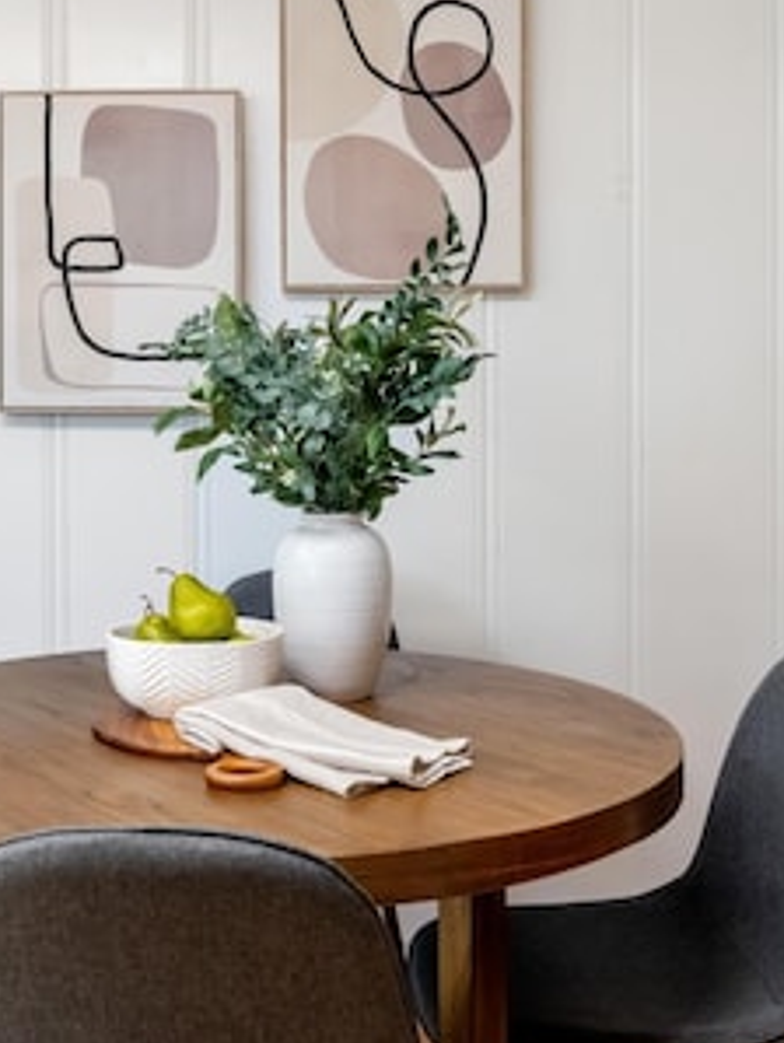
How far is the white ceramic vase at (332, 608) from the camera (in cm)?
169.0
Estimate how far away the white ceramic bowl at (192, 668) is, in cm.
157.8
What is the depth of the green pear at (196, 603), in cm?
161.5
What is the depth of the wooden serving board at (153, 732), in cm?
151.6
